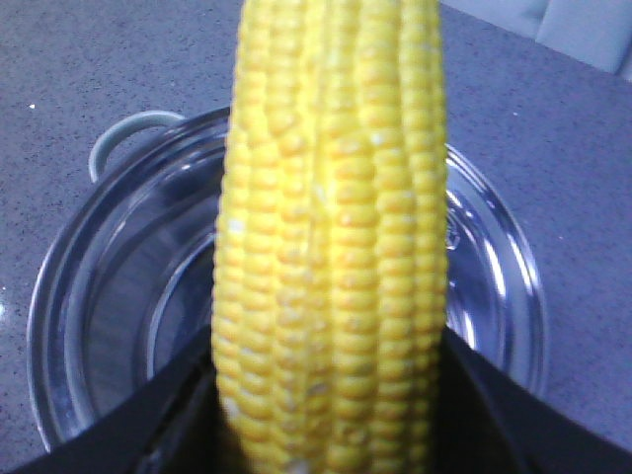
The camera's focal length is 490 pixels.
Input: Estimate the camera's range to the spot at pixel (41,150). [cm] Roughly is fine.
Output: 45 centimeters from the camera.
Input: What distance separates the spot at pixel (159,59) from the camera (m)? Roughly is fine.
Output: Roughly 0.51 meters from the viewpoint.
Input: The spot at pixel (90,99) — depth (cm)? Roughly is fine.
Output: It's roughly 48 centimeters from the lens.
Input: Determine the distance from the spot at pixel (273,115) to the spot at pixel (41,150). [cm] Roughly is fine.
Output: Looks like 44 centimeters.
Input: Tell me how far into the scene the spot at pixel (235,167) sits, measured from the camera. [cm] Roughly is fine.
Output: About 9 centimeters.
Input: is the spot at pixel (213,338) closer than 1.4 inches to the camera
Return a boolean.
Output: False
